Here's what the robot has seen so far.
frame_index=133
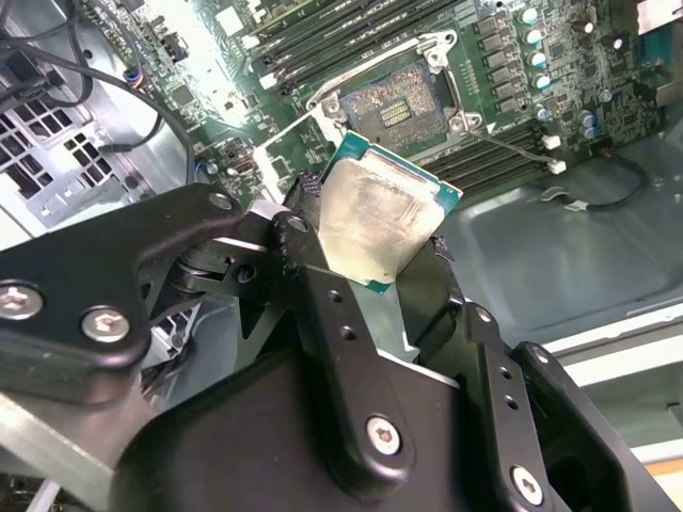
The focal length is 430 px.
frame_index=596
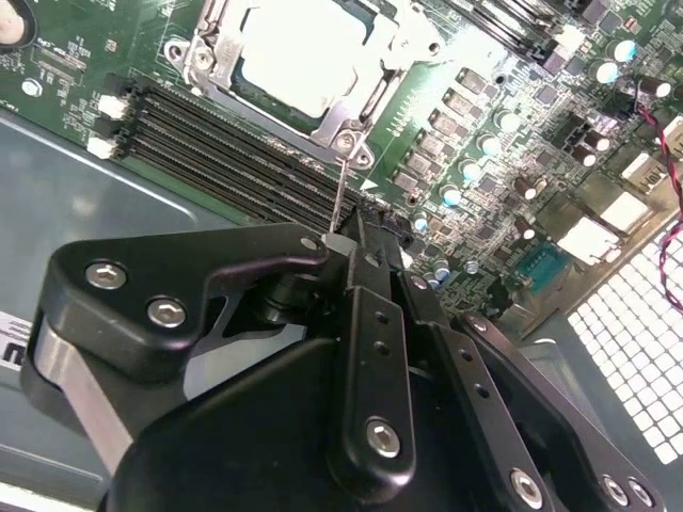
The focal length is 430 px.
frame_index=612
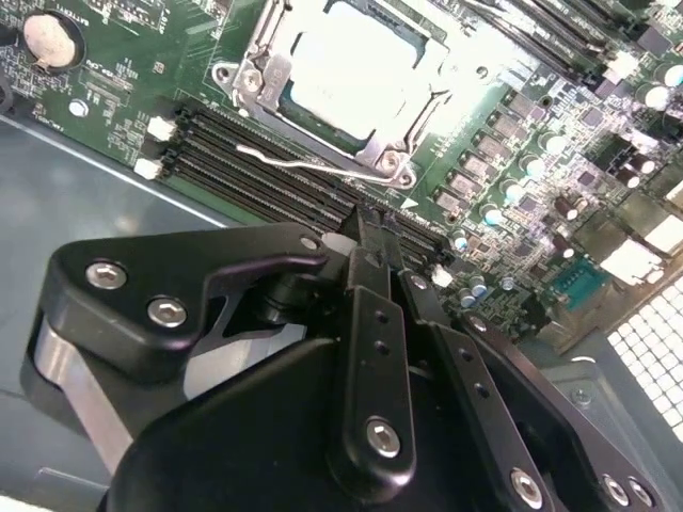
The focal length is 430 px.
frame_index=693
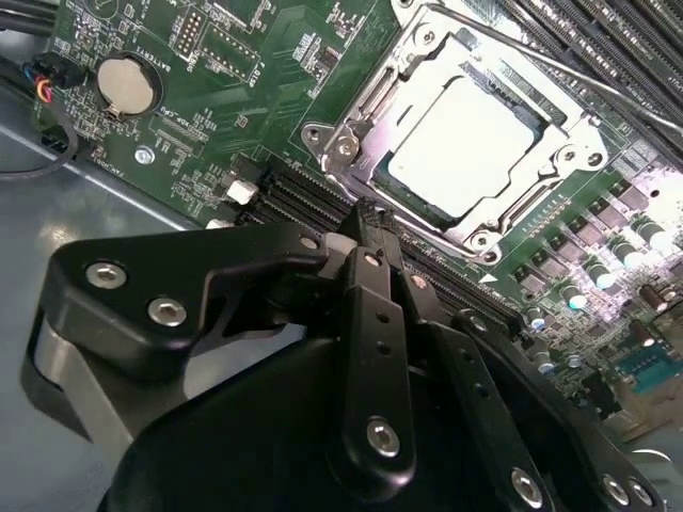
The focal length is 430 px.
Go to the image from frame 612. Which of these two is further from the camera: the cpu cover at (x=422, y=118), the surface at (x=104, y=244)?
The cpu cover at (x=422, y=118), I'd say.
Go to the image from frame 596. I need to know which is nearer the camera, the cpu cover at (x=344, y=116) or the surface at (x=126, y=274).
The surface at (x=126, y=274) sits closer.
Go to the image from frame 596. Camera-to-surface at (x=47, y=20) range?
About 17.4 centimetres from the camera.
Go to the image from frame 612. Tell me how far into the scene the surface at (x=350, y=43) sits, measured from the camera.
Its depth is about 16.5 centimetres.
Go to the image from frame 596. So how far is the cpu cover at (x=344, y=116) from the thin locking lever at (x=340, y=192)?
roughly 3.7 centimetres
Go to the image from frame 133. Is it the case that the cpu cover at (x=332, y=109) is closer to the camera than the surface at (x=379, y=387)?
nope
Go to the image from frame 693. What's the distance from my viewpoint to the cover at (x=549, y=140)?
It's roughly 15.3 centimetres from the lens.
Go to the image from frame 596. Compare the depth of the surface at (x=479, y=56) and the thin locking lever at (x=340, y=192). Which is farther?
That's the thin locking lever at (x=340, y=192).
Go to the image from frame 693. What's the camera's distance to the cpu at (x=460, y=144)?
It's roughly 15.5 centimetres from the lens.
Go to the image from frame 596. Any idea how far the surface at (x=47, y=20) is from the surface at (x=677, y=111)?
Looks like 26.5 centimetres.
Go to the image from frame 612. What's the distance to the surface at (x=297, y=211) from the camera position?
Estimated at 21.1 centimetres.
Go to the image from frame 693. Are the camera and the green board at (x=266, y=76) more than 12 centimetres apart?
yep
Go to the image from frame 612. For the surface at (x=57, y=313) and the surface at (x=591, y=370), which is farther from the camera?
the surface at (x=591, y=370)
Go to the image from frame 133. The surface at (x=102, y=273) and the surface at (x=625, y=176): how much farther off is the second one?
Roughly 20.3 centimetres.
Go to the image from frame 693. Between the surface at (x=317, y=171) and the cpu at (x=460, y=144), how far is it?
roughly 5.6 centimetres
